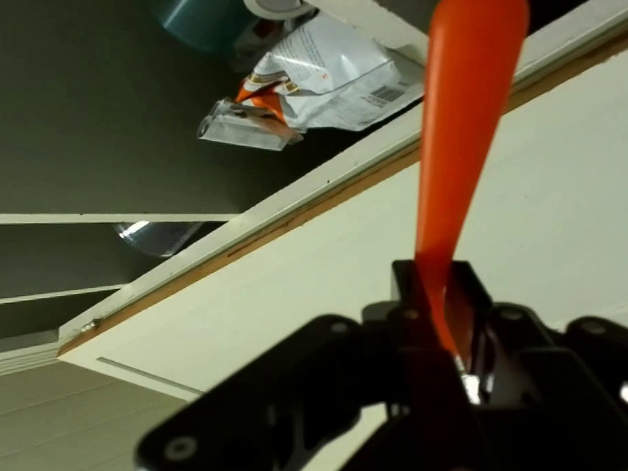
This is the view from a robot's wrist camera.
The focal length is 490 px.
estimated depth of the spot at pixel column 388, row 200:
435 mm
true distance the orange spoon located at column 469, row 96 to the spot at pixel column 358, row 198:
321 mm
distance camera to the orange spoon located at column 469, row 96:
116 mm
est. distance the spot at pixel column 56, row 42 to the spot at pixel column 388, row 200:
315 mm
